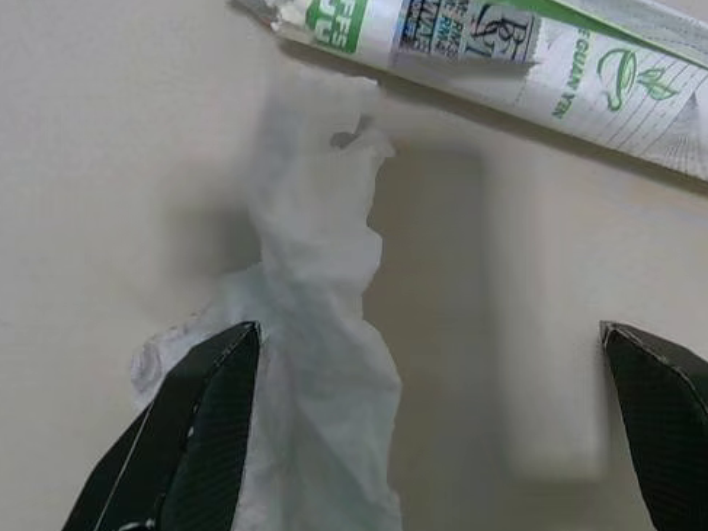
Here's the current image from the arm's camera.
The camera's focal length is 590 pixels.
- Quick one: depth of the surface at 45,431?
- 10.1 cm
- Quick one: depth of the crumpled white tissue located at 313,405?
- 9.1 cm
- Quick one: depth of the surface at 577,118?
- 10.5 cm
- Quick one: depth of the surface at 682,112?
- 10.0 cm
- Quick one: depth of the surface at 173,282?
- 10.9 cm
- Quick one: depth of the surface at 259,184?
- 9.1 cm
- Give me the depth of the surface at 567,512.
- 10.4 cm
